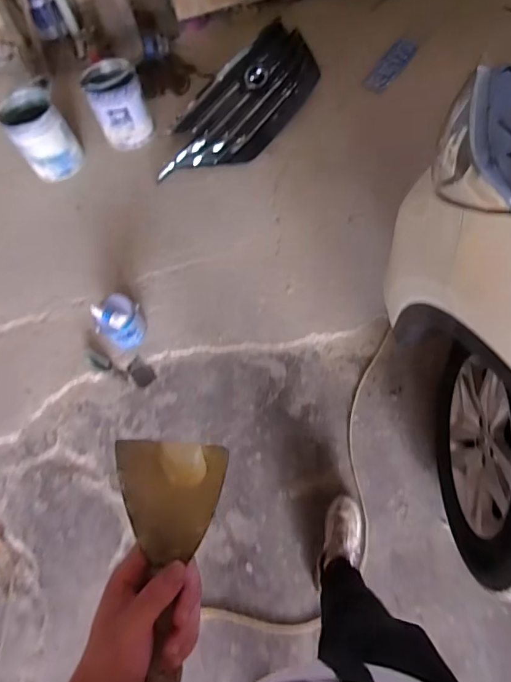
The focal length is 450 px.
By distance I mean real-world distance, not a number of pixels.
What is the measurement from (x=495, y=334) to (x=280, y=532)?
1.020 meters

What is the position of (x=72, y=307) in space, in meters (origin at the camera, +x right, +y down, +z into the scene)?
(-0.799, -0.163, 2.018)

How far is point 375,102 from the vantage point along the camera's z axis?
2275 millimetres

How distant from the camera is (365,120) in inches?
88.30

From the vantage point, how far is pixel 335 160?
2.154 metres

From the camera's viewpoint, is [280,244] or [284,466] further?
[280,244]

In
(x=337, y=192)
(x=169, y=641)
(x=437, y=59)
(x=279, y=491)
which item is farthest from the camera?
(x=437, y=59)

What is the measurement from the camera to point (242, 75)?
221.4cm

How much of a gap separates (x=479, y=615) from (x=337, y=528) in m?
0.459

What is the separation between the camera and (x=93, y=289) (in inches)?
79.81

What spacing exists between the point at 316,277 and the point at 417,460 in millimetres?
813

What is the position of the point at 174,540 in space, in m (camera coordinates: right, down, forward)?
(-0.064, 0.159, 0.392)

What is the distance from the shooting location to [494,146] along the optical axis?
832 millimetres

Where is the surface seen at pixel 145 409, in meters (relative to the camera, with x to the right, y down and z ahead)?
(-0.416, 0.248, 1.788)

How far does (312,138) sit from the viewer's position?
7.389 feet

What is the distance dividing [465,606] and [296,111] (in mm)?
2284

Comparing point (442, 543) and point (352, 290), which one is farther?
point (352, 290)

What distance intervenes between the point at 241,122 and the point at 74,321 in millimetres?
1261

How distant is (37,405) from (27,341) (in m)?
0.296

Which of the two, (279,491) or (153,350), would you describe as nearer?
(279,491)

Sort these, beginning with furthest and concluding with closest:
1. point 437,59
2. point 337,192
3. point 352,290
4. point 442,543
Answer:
point 437,59 > point 337,192 > point 352,290 > point 442,543

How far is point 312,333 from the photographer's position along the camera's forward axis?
1787mm

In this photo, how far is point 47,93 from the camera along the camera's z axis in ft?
6.993
